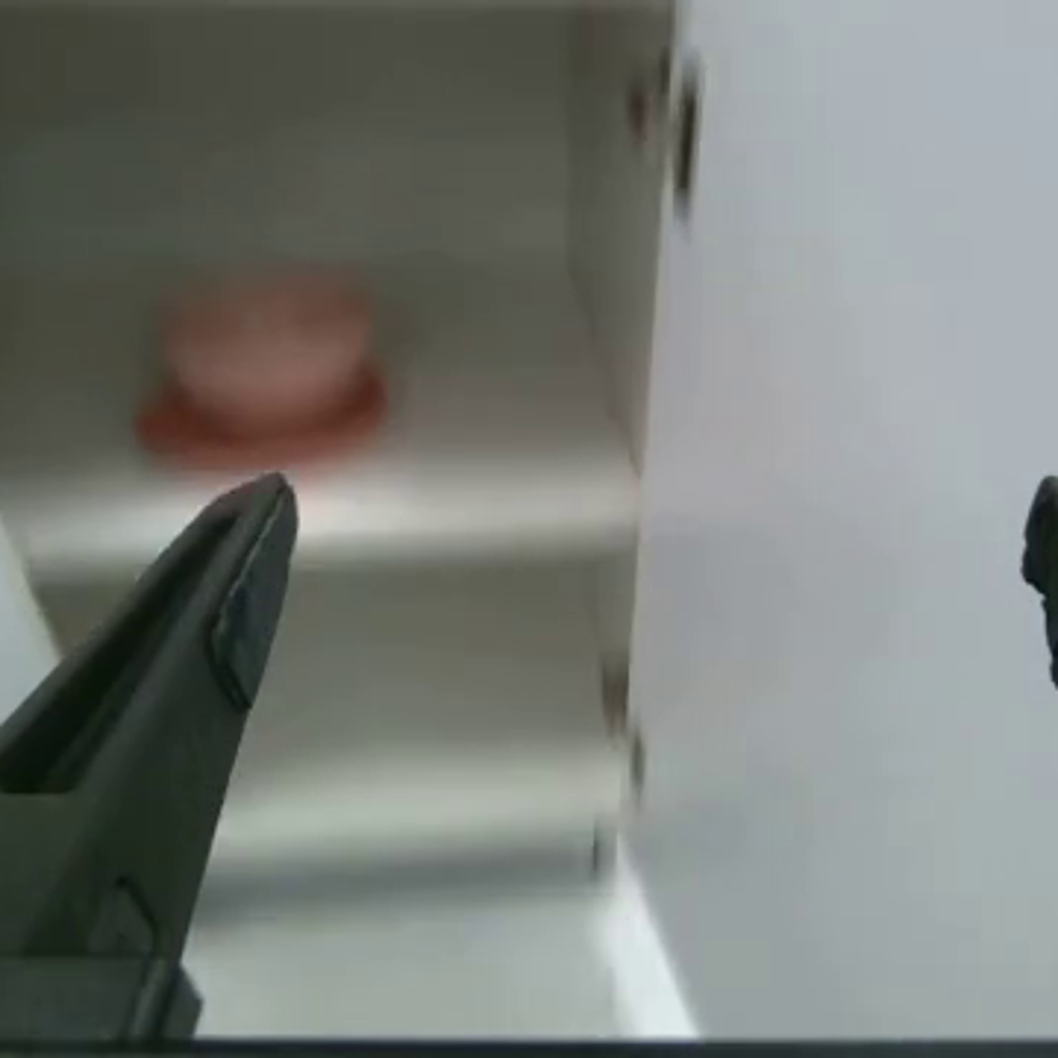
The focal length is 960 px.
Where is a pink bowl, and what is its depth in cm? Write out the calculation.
Position in the image: (268, 336)
Edge pixels: (170, 369), (368, 341)
Span in the image = √((368 − 170)² + (369 − 341)²) = 200 px
Physical span ≈ 12.4 cm
Depth = focal length × physical span / span in the image = 960 × 12.4 / 200 = 59.5 cm
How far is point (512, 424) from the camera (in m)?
0.655
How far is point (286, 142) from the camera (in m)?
0.856
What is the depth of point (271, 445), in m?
0.604
